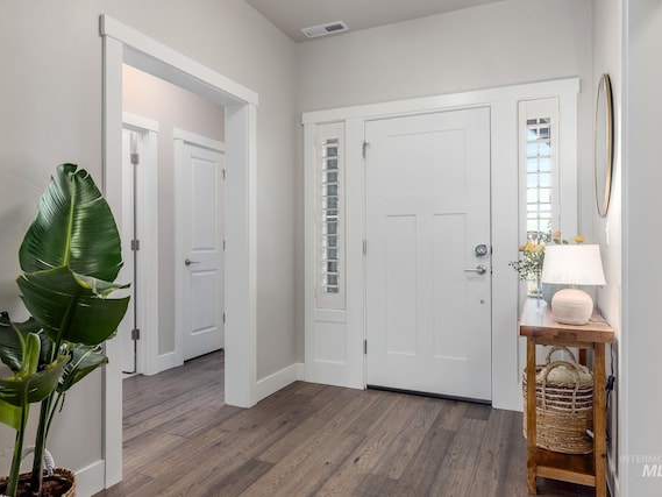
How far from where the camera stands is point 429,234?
3.35 meters

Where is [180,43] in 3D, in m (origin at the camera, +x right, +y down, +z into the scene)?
(-0.84, -1.14, 2.59)

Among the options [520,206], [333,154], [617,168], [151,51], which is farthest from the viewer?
[333,154]

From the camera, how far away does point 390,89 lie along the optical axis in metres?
3.48

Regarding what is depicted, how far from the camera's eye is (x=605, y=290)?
234 centimetres

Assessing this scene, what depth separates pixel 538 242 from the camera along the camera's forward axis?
10.00 feet

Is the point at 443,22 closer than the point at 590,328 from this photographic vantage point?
No

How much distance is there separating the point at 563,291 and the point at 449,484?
1039 millimetres

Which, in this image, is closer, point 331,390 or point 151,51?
point 151,51

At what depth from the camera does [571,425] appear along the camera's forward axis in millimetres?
2129

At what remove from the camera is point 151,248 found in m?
3.96

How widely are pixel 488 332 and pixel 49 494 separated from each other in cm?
261

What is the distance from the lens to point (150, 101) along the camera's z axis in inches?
154

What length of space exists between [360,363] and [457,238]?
47.7 inches

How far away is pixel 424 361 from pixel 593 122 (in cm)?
192

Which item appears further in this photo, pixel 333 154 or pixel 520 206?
pixel 333 154

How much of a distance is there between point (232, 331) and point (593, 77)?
2841mm

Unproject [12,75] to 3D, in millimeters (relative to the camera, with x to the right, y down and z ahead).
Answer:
(-1192, -649, 1732)

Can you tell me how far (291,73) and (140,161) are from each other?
4.85 feet

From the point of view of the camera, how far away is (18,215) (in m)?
1.75

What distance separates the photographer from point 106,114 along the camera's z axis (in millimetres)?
2097

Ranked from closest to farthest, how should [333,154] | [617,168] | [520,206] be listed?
[617,168]
[520,206]
[333,154]

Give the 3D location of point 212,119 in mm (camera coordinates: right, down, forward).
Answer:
(-1199, -1306, 4677)
